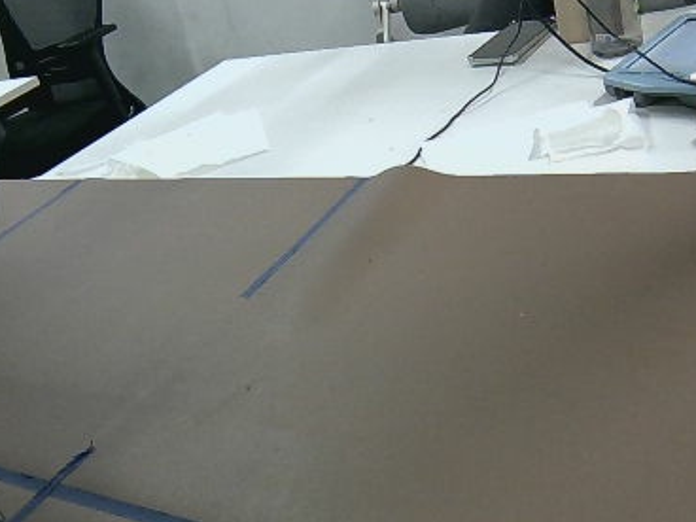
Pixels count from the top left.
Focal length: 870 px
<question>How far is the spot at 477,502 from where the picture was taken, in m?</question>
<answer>It's roughly 0.429 m from the lens.</answer>
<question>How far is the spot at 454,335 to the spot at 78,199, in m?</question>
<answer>~0.586 m</answer>
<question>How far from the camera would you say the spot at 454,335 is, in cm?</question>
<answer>Roughly 55.8 cm.</answer>
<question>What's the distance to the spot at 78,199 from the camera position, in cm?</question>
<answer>Roughly 99.7 cm.</answer>
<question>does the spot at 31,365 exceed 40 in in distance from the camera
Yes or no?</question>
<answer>No</answer>
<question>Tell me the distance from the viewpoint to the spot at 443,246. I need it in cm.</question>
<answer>Roughly 66.2 cm.</answer>
